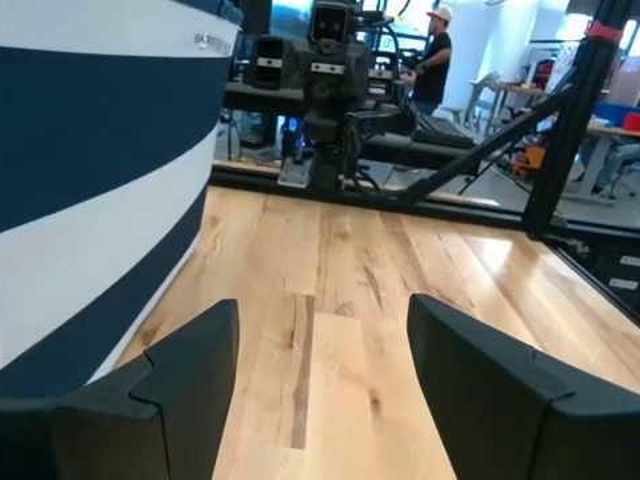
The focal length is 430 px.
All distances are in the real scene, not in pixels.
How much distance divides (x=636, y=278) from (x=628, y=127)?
458.2 cm

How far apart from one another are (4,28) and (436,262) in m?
0.501

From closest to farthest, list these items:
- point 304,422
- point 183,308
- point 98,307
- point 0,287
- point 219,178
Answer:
point 0,287
point 98,307
point 304,422
point 183,308
point 219,178

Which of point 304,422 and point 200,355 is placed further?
point 304,422

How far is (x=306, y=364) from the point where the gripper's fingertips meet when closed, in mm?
239

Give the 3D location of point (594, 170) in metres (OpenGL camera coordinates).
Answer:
(2.833, 0.727, -4.718)

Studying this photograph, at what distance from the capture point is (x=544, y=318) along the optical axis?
0.473 meters

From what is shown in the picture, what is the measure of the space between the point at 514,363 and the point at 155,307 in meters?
0.342

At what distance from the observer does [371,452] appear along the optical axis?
0.272m

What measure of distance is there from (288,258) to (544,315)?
0.281 metres

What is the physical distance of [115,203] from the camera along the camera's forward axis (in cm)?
22.5

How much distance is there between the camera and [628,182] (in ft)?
15.721

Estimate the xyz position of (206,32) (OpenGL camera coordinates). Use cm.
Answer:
(-7.3, 13.2, -27.0)

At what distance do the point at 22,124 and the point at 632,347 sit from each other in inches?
21.02

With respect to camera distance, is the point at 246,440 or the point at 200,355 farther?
the point at 246,440

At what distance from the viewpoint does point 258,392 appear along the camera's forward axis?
299mm

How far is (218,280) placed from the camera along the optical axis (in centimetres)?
42.2

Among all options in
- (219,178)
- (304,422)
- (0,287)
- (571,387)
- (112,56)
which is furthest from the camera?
(219,178)

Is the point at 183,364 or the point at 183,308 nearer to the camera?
the point at 183,364

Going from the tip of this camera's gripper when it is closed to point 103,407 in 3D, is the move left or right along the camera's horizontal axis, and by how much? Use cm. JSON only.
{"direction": "left", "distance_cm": 2.9}

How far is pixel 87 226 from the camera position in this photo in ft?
0.669

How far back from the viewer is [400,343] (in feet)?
1.264

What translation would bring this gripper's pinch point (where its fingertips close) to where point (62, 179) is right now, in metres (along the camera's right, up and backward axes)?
(-0.110, 0.046, -0.064)

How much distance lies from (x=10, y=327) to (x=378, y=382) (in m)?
0.252

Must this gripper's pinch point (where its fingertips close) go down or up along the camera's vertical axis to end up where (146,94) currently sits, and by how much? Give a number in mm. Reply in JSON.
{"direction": "up", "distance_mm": 96}

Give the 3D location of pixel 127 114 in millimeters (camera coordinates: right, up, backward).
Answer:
(-96, 63, -207)

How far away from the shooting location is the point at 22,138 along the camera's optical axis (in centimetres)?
14.7
